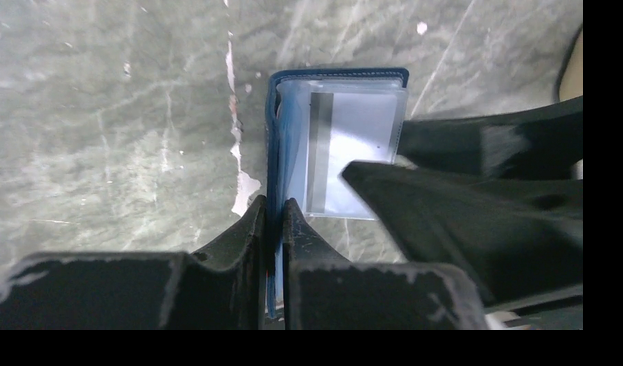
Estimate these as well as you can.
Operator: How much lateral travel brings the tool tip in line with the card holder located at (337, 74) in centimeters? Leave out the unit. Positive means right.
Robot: +3.2
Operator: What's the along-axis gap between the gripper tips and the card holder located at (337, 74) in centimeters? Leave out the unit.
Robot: 6.8
